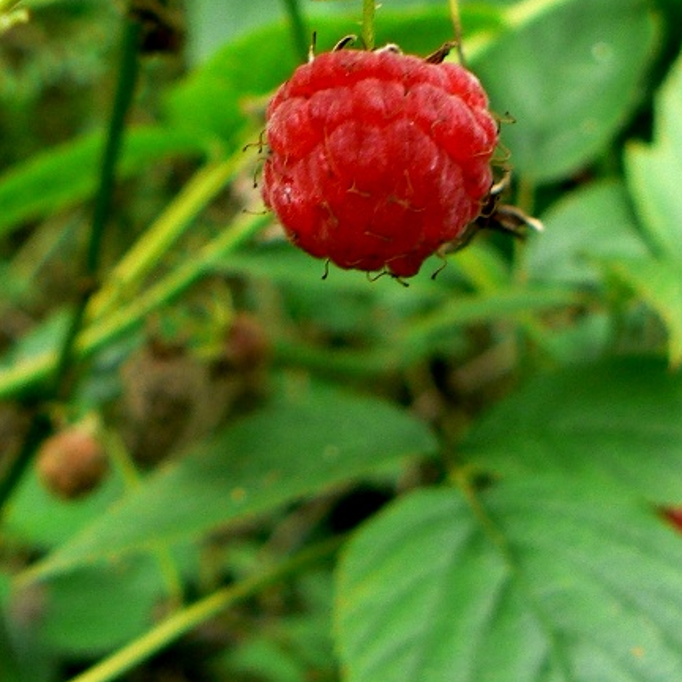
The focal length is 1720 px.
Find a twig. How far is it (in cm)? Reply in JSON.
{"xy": [68, 340], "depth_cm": 16.5}
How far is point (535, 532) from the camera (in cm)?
15.1
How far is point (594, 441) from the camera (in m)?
0.161
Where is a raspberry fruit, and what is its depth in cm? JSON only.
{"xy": [378, 157], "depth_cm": 11.5}
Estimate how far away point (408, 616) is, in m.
0.145
